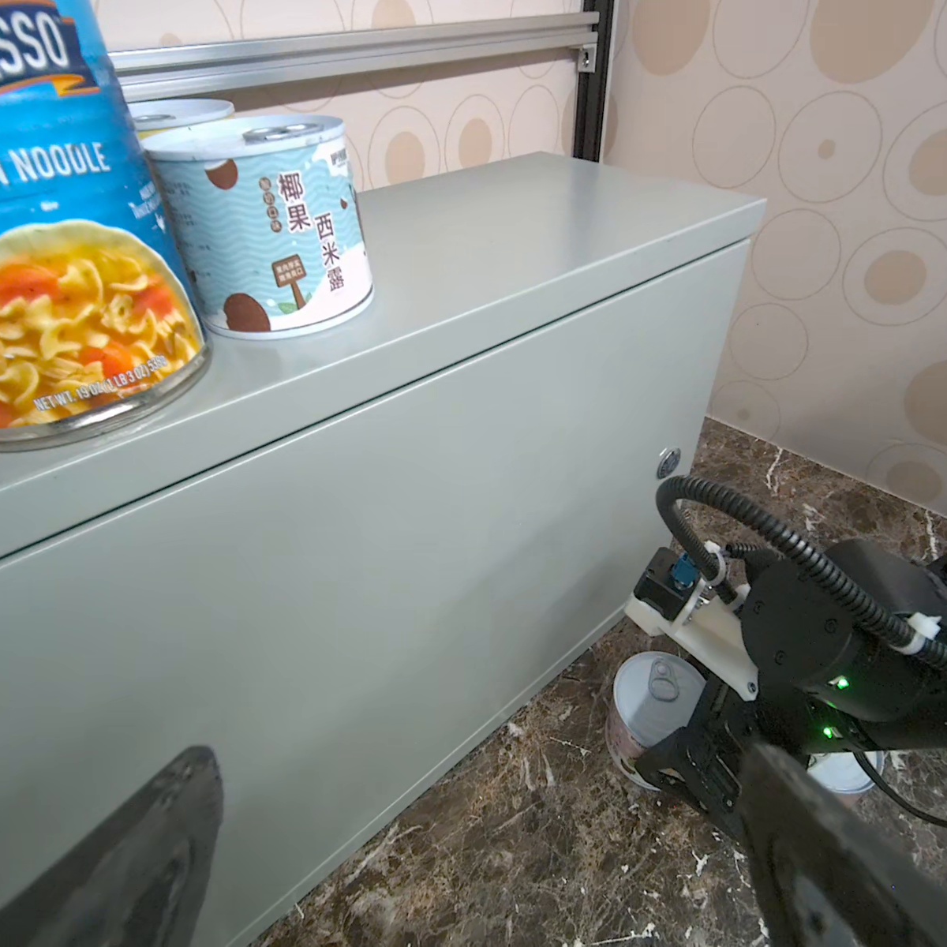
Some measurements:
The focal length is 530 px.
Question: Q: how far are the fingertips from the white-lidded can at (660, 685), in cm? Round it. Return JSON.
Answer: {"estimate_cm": 36}

